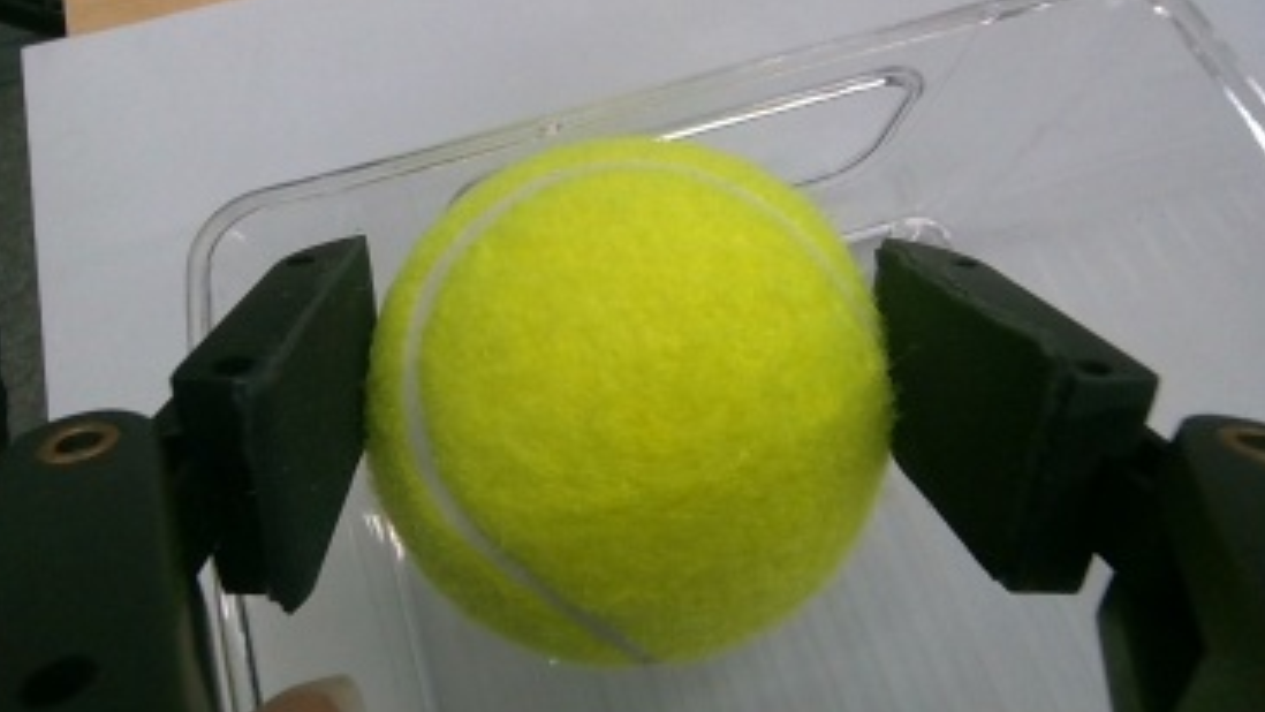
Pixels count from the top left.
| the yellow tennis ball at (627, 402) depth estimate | 8.4 cm |
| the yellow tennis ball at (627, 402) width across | 6.7 cm |
